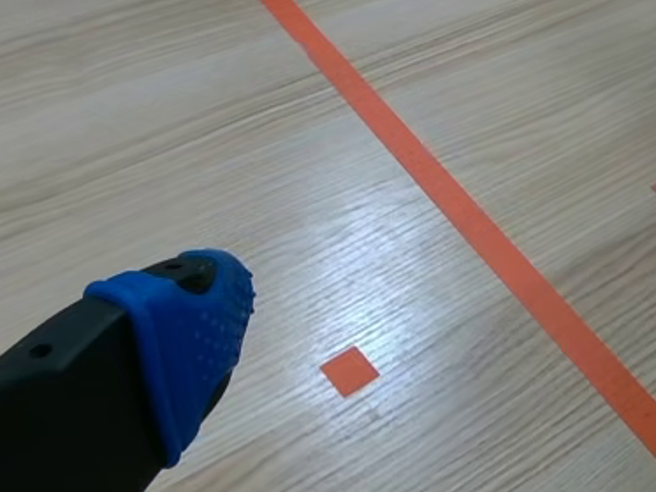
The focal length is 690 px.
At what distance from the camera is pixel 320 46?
46.7cm

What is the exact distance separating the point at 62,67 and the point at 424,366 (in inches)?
11.88

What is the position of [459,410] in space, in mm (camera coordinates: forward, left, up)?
(309, -60, -75)

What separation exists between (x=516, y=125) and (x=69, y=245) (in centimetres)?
26.1

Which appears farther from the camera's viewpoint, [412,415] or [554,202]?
[554,202]

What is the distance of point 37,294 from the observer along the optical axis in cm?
35.7

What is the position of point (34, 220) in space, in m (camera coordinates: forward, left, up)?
(0.386, 0.152, 0.013)

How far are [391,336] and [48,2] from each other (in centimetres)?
34.6

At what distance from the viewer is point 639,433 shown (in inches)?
11.68

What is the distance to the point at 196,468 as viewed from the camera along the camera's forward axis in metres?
0.301

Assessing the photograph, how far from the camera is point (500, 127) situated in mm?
417

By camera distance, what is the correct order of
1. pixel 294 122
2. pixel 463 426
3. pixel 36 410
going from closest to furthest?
pixel 36 410 → pixel 463 426 → pixel 294 122

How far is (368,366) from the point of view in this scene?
0.324 meters

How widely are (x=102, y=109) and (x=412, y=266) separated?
0.701 ft

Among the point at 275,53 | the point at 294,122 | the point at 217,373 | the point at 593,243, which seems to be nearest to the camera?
the point at 217,373

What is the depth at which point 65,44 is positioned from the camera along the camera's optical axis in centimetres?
47.2

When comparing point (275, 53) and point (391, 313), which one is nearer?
point (391, 313)

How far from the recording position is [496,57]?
0.456 meters

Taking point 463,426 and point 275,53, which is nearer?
point 463,426

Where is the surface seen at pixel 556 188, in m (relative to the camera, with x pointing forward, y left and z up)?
(0.386, -0.132, 0.033)

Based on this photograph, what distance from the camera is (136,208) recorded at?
0.388m

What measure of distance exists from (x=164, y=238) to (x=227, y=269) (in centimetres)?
27.1

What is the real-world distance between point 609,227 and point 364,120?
0.520 ft
